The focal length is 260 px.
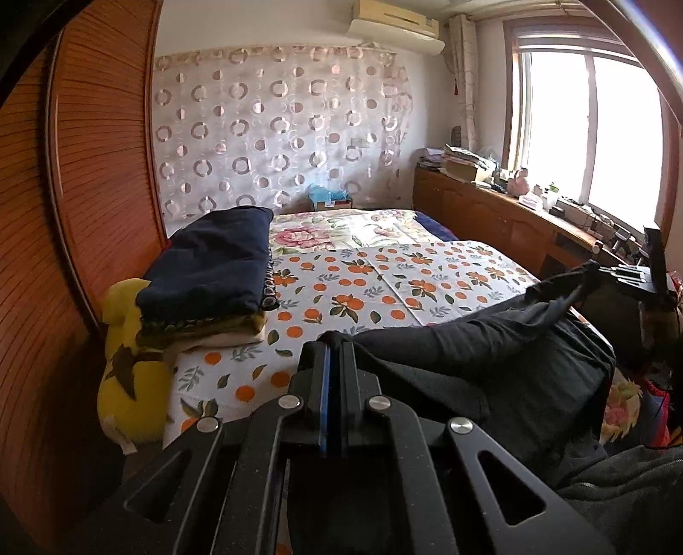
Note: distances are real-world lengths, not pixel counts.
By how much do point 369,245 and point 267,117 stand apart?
52.45 inches

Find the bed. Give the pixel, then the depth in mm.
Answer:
(384,278), 424 mm

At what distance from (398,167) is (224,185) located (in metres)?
1.462

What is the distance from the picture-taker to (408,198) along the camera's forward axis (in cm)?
228.3

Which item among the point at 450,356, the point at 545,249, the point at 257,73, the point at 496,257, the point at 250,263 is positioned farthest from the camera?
the point at 257,73

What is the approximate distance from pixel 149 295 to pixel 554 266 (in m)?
1.743

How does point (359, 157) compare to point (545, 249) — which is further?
point (359, 157)

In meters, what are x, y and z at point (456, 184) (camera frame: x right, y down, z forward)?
(0.909, -0.781, 1.734)

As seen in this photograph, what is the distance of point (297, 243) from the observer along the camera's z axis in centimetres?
114.5

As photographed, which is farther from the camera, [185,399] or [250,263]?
[250,263]

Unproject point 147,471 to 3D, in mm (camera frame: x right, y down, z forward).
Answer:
(-47, 46, 42)

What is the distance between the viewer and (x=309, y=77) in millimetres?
1519

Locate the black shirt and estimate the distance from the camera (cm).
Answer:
[490, 354], 19.0 cm

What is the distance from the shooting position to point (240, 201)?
1897mm

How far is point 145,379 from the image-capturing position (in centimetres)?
30.5

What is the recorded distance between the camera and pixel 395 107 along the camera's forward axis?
70.85 inches

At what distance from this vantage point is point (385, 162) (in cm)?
205.0

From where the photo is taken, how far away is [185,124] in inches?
56.32

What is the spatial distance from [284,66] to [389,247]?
186.0 centimetres
